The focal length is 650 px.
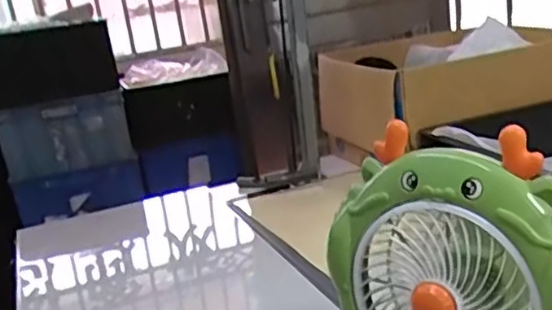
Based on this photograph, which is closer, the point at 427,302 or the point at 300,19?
the point at 427,302

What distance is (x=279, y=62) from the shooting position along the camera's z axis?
1.186 metres

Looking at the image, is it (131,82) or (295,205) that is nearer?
(295,205)

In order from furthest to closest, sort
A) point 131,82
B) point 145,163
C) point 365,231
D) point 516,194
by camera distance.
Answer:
point 145,163
point 131,82
point 365,231
point 516,194

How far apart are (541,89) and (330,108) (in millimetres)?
449

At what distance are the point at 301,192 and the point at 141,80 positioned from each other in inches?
37.75

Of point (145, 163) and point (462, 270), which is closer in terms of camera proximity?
point (462, 270)

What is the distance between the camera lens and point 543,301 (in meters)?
0.479

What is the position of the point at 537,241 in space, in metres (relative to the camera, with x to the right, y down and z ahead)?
(0.195, 0.064, 0.474)

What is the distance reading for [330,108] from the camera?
1364 millimetres

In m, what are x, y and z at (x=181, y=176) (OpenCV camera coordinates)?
(-0.360, 0.085, 2.526)

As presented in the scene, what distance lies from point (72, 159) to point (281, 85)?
4.848 ft

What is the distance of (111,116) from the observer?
216.1cm

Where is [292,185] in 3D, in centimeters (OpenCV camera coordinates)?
(3.5, 6.4, 135.1)

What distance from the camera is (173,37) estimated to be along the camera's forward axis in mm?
2395

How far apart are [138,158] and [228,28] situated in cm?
71.1

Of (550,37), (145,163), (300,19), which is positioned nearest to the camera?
(300,19)

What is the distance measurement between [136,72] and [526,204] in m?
1.788

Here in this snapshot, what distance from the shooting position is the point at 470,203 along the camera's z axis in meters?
0.504

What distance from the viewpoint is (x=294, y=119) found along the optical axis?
1299 mm

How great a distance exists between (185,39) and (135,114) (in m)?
0.459

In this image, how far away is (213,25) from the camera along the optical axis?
2409mm

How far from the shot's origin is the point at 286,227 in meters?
1.346
